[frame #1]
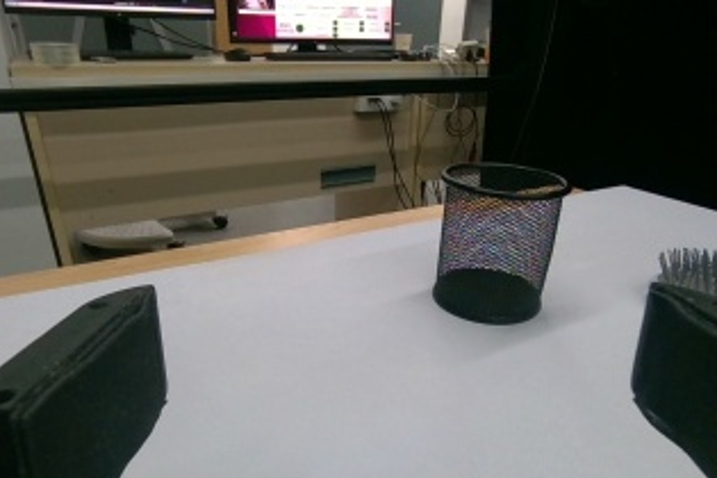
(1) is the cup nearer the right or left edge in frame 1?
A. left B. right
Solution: B
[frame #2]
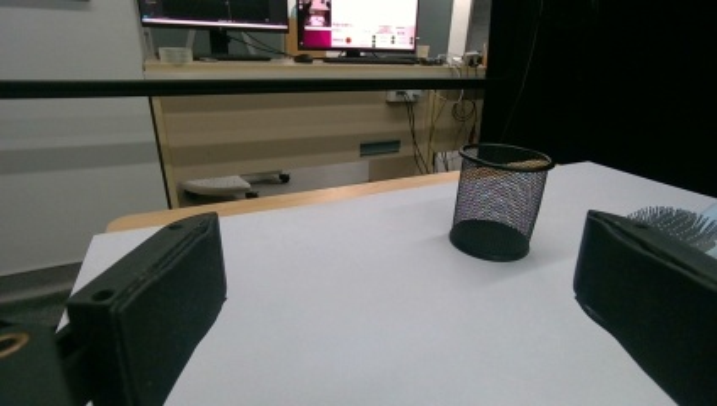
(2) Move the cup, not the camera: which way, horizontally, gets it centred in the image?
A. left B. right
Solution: A
